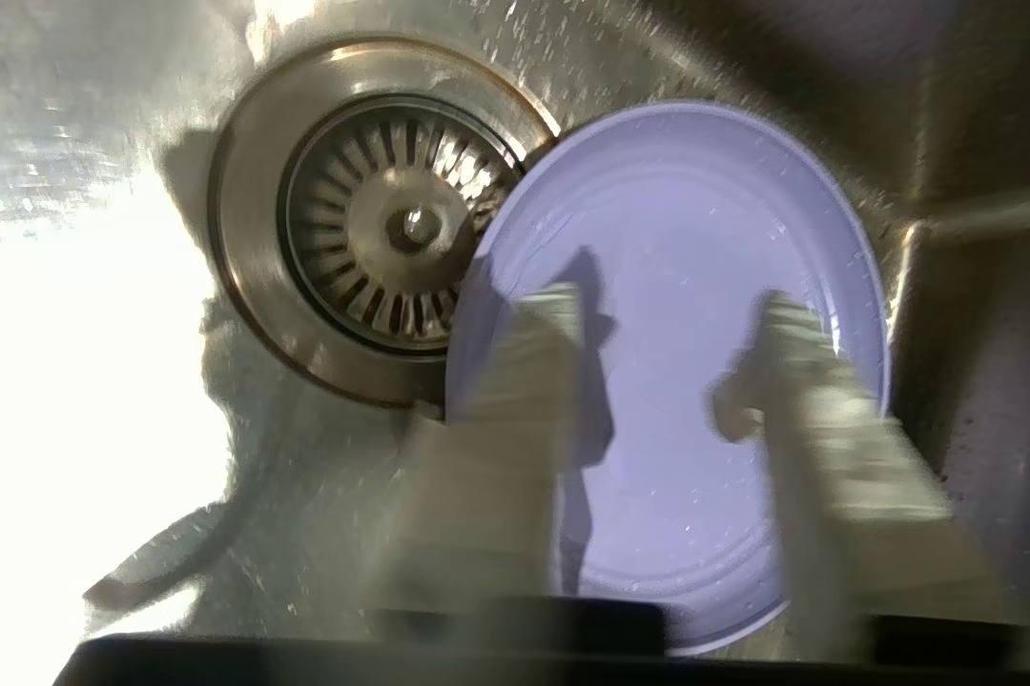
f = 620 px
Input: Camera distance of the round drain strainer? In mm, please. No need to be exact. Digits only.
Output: 193
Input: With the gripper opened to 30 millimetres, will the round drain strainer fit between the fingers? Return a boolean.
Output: False
